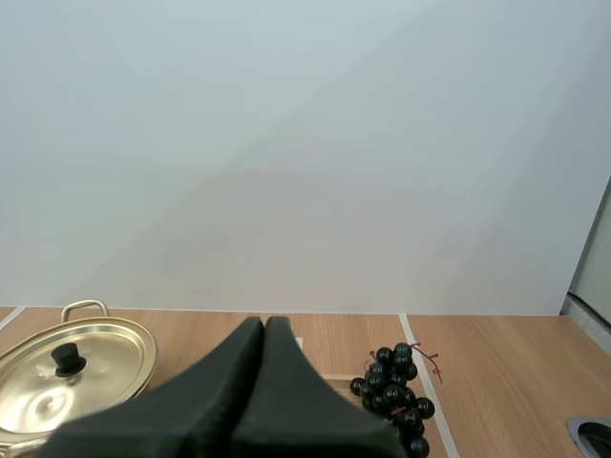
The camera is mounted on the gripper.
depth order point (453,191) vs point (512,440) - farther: point (453,191)
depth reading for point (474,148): 0.476 m
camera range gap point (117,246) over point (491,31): 0.126 m
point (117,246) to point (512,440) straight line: 0.562 m
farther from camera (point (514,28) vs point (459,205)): point (459,205)
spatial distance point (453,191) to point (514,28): 0.199 m
